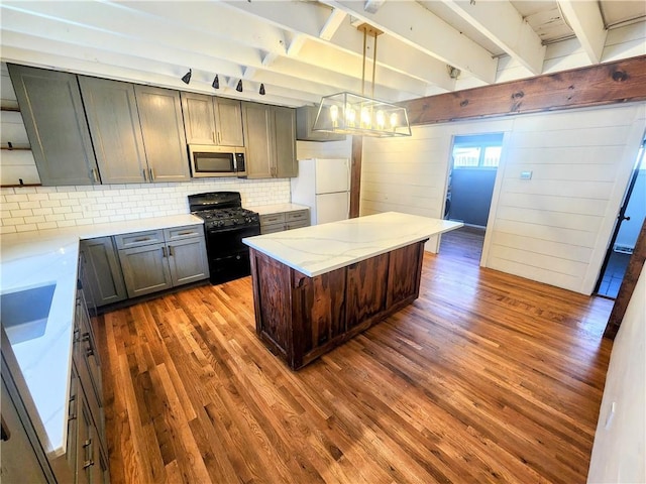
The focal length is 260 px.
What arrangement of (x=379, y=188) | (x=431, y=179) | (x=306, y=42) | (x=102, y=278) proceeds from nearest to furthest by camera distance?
(x=306, y=42) → (x=102, y=278) → (x=431, y=179) → (x=379, y=188)

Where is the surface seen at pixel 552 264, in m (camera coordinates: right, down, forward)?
(2.96, 0.29, 3.41)

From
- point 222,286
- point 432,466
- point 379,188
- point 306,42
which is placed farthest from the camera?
point 379,188

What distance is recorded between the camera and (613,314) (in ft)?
7.92

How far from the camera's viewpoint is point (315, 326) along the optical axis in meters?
2.12

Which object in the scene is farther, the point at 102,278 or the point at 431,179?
the point at 431,179

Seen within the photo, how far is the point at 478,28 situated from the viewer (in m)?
1.84

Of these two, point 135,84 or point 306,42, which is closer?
point 306,42

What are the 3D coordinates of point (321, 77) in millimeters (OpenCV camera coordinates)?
(-16, -1753, 2809)

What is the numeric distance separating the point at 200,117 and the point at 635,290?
180 inches

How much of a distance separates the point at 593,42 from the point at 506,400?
2.98m

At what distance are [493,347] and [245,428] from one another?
212 centimetres

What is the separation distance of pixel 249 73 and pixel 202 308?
253 cm

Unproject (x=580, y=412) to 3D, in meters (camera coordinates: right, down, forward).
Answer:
(1.69, 1.12, 1.73)

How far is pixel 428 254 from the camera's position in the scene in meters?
4.66

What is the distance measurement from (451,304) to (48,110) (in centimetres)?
449

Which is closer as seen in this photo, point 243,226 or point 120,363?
point 120,363

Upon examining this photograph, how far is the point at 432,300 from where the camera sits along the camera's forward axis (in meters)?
3.12

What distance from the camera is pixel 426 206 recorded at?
14.8ft

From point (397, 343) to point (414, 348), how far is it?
150mm

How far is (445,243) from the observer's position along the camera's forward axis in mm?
5273

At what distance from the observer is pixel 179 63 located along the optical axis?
7.49 feet

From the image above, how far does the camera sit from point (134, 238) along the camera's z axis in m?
2.84
